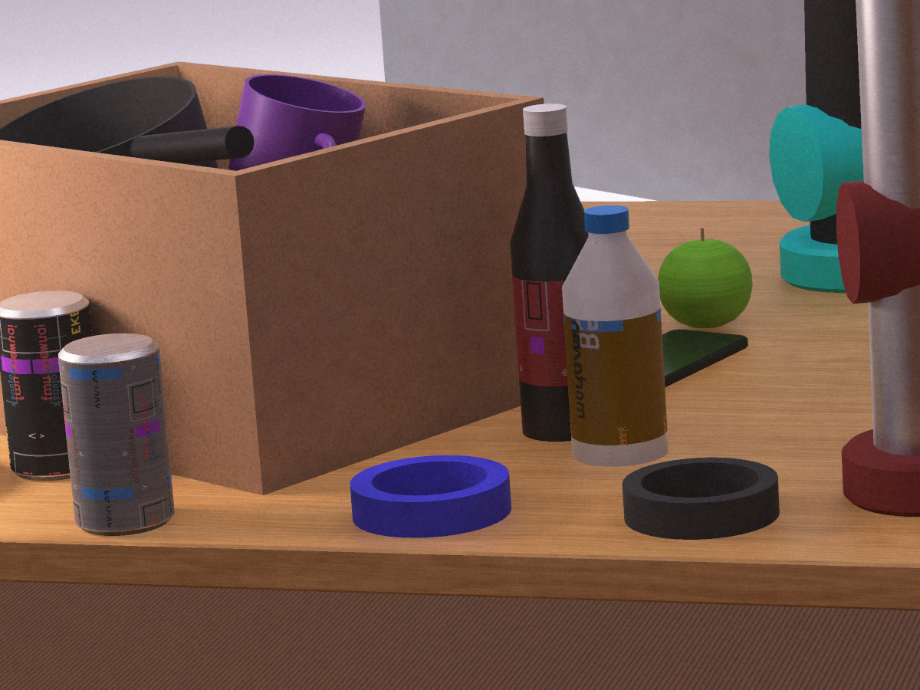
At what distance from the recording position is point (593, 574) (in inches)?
80.45

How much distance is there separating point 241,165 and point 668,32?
16.103ft

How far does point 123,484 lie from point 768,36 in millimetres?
4975

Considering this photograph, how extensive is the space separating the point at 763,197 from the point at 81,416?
5.058 meters

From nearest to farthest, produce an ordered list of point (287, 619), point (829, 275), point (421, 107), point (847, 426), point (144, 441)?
1. point (144, 441)
2. point (847, 426)
3. point (421, 107)
4. point (829, 275)
5. point (287, 619)

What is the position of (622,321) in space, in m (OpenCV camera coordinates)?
(0.109, -0.016, 2.200)

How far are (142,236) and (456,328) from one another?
0.240 meters

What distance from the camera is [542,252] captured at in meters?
2.260

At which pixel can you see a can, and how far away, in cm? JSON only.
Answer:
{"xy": [116, 434], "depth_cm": 212.8}

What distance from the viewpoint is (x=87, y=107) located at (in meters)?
2.514

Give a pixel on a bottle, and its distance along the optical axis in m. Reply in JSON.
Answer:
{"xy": [614, 348], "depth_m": 2.204}

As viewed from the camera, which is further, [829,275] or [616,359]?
[829,275]

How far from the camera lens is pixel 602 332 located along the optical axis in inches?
86.69

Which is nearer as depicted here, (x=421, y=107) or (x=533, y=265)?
(x=533, y=265)

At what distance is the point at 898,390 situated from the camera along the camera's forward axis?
81.61 inches

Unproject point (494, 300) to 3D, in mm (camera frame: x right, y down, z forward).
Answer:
(25, -32, 2357)

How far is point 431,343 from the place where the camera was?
2.315 m

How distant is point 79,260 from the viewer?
7.541 feet

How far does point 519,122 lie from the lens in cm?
235.2
